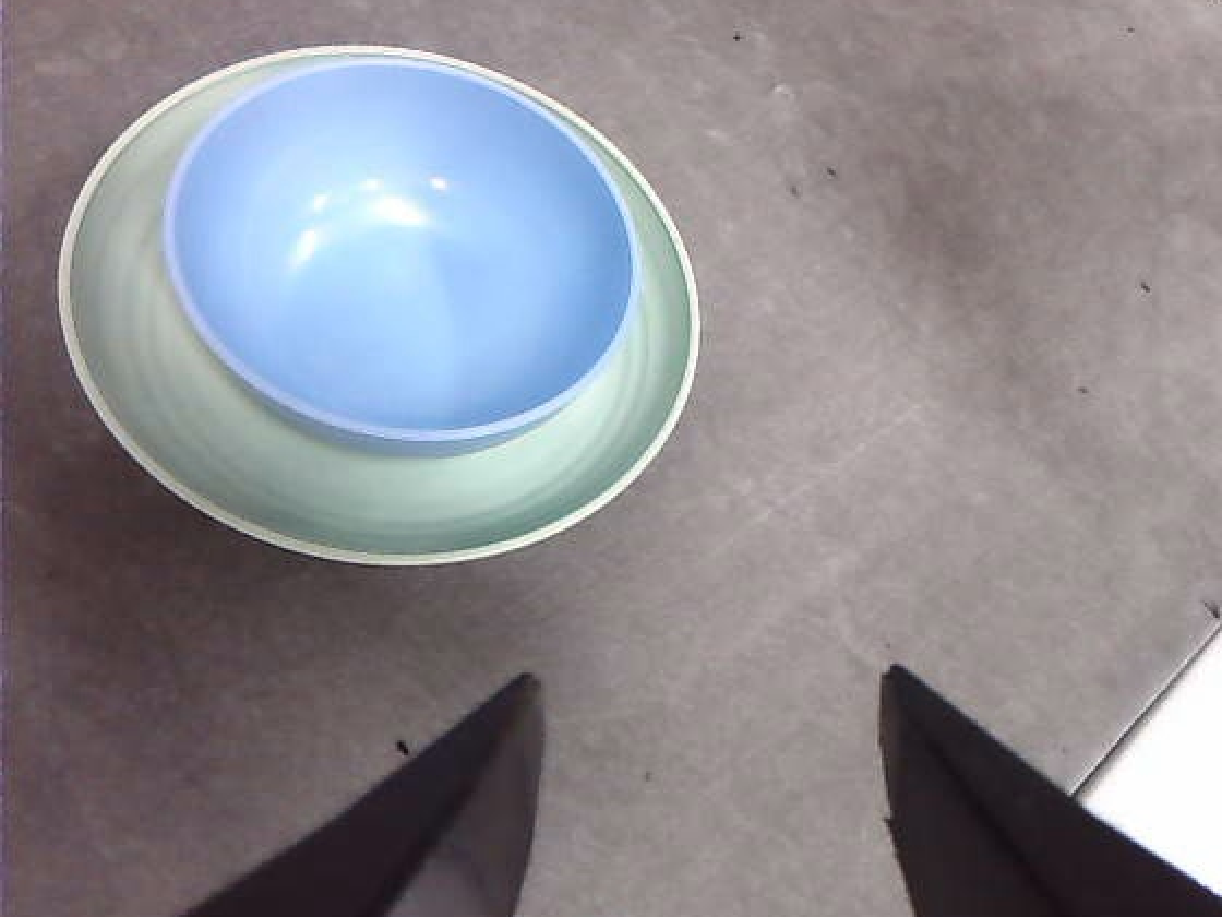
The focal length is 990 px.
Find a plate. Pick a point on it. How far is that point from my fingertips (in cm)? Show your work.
Where the fingertips would meet: at (722, 700), depth ≈ 12.3 cm
Plate: at (350, 492), depth ≈ 30.9 cm
Forward = object depth - fingertip depth = 30.9 - 12.3 = 18.6 cm
Right of the fingertips ≈ -11.4 cm
Down from the fingertips ≈ -2.0 cm
Straight-line distance = sqrt(forward^2 + right^2 + down^2) = sqrt(18.6^2 + (-11.4)^2 + (-2.0)^2) = 21.9 cm
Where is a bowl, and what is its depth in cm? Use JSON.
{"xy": [400, 245], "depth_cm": 35.4}
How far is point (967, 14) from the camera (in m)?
0.52
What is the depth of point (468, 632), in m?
0.32
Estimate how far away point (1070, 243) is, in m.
0.47
